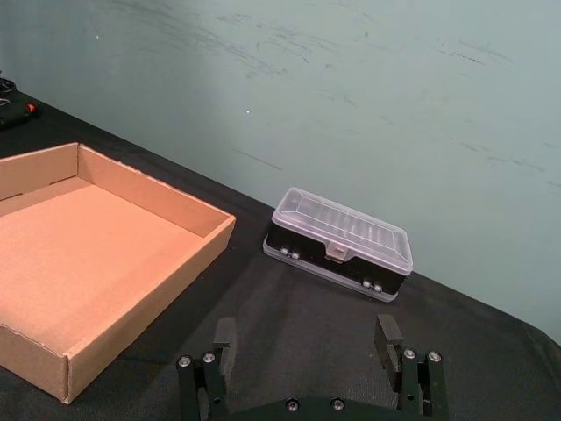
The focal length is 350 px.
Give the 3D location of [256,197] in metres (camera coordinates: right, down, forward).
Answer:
(-0.054, -0.031, 0.794)

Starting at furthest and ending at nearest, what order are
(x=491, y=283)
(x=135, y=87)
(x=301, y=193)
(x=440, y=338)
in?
1. (x=135, y=87)
2. (x=491, y=283)
3. (x=301, y=193)
4. (x=440, y=338)

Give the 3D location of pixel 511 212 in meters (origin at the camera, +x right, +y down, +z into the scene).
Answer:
(0.422, 0.003, 0.624)

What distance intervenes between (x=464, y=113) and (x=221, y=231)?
49.6 cm

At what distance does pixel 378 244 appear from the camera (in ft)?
1.240

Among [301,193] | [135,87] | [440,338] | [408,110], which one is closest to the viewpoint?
[440,338]

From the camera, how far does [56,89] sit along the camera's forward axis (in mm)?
873

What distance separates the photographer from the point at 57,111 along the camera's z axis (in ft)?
1.701

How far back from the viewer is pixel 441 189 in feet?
2.134

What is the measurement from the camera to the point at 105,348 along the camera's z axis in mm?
203

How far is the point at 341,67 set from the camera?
63.0 cm

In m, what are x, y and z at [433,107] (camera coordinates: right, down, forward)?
(0.270, -0.182, 0.603)

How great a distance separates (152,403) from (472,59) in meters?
0.638

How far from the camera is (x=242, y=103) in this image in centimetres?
72.0

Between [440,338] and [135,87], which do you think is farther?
[135,87]

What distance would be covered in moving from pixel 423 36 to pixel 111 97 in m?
0.693

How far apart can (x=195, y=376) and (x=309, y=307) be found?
0.688 feet

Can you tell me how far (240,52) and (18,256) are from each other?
55.6 centimetres

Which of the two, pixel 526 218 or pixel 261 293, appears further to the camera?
pixel 526 218

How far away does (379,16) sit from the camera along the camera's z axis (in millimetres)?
578

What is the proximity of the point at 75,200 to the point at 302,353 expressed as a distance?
27.1 centimetres

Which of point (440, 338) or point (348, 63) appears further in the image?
point (348, 63)

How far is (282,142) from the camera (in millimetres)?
723
